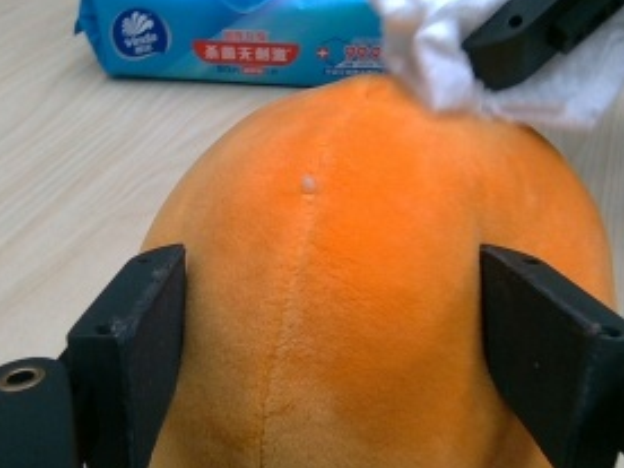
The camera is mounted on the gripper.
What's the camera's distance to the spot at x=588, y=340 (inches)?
Approx. 2.6 inches.
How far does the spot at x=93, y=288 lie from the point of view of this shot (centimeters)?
Approx. 19.3 centimeters.
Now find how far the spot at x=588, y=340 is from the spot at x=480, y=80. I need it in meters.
Approx. 0.077 meters.
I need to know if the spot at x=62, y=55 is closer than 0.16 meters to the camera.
No.
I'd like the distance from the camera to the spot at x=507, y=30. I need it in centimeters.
Approx. 11.5 centimeters.
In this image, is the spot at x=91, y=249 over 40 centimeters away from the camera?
No.
